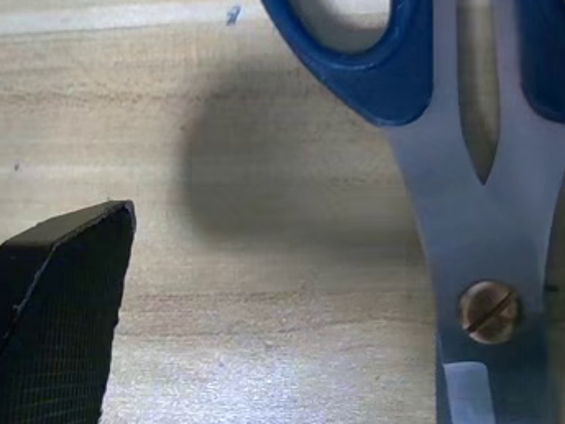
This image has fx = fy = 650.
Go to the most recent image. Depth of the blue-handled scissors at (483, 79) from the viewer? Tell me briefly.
Somewhere near 10.5cm.
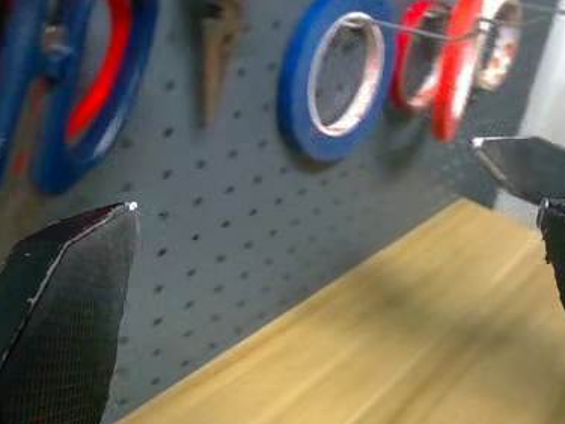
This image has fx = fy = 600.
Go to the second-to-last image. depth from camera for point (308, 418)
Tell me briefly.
I'd say 11.5cm.
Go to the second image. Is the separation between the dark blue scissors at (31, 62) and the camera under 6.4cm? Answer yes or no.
no
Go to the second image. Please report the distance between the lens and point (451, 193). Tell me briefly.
It's about 63.1cm away.
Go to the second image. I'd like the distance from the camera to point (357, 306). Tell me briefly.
48.0cm from the camera.
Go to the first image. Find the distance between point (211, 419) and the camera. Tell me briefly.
I'd estimate 11.9cm.
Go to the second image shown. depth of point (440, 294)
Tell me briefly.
About 50.6cm.
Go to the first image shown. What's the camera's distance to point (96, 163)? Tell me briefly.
The camera is 12.5cm from point (96, 163).
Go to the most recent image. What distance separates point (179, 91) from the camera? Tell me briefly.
Its depth is about 28.0cm.
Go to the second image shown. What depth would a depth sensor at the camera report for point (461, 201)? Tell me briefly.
I'd estimate 65.9cm.
